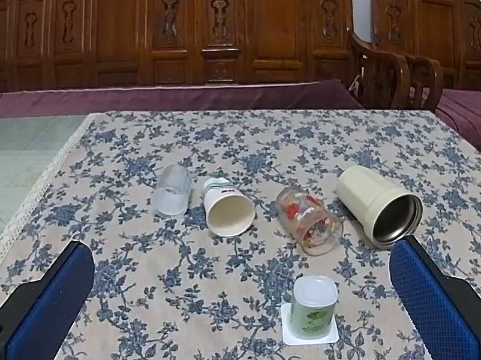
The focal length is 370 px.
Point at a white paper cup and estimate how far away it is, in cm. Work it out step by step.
Location: (231, 213)
Edges: (225, 178), (234, 236)
Apparent size = sqrt((234 - 225)^2 + (236 - 178)^2) = 59 px
Physical size: about 8.8 cm
Distance = focal length * physical size / apparent size = 370 * 8.8 / 59 = 55.2 cm
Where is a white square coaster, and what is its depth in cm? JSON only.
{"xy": [331, 335], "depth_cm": 36.7}
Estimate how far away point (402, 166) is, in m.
0.72
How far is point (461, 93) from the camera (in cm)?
150.8
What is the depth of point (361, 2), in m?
1.60
